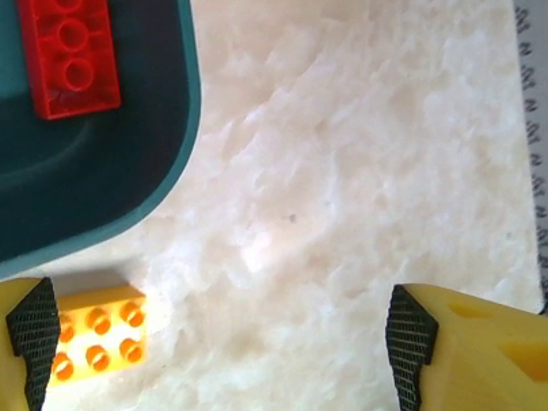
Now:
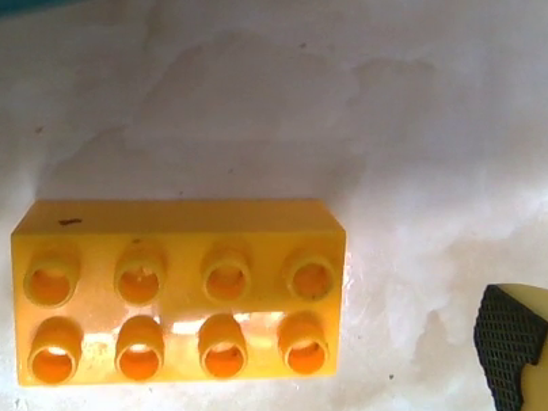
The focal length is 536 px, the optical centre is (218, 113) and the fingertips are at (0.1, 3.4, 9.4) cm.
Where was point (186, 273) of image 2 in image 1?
[82, 325]
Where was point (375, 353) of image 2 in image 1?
[156, 355]
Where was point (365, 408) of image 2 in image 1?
[153, 386]
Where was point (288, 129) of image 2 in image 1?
[115, 253]
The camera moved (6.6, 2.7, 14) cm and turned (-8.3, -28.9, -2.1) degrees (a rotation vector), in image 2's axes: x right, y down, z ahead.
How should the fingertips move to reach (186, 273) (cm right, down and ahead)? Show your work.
In image 1: (82, 325)
Lens distortion: small
Corrected for the turn = (82, 325) rotated by (8.3, 28.9, 2.1) degrees = (353, 238)
Shift in x = 353 - 186 = 167 px
Pixels from centre = 353 - 218 = 135 px
Depth = (focal length * move right - pixels from centre * move ahead) / shift = (536 * 6.6 - 135 * 14) / 167 = (3537.6 - 1890) / 167 = 1647.6 / 167 = 9.9 cm
Right of the camera = (x - centre x) * depth / focal length = (186 - 218) * 9.9 / 536 = -0.6 cm
Down from the camera = (y - centre y) * depth / focal length = (273 - 113) * 9.9 / 536 = 3.0 cm
From the fingertips = (right, down, depth) - fingertips = (-0.6, 3.0, 9.9) - (0.1, 3.4, 9.4) = (-0.7, -0.4, 0.5) cm
Between the fingers? maybe
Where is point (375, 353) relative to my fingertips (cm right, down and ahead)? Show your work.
In image 1: (156, 355)
Lens distortion: small
Corrected for the turn = (156, 355) rotated by (8.3, 28.9, 2.1) degrees = (426, 281)
Shift in y = 281 - 353 = -72 px
Pixels from centre = 281 - 113 = 168 px
Depth = (focal length * move down - pixels from centre * move ahead) / shift = (536 * 2.7 - 168 * 14) / (-72) = (1447.2 - 2352) / (-72) = -904.8 / (-72) = 12.6 cm
Right of the camera = (x - centre x) * depth / focal length = (375 - 218) * 12.6 / 536 = 3.7 cm
Down from the camera = (y - centre y) * depth / focal length = (353 - 113) * 12.6 / 536 = 5.6 cm
From the fingertips = (right, down, depth) - fingertips = (3.7, 5.6, 12.6) - (0.1, 3.4, 9.4) = (3.6, 2.2, 3.2) cm
Between the fingers? no
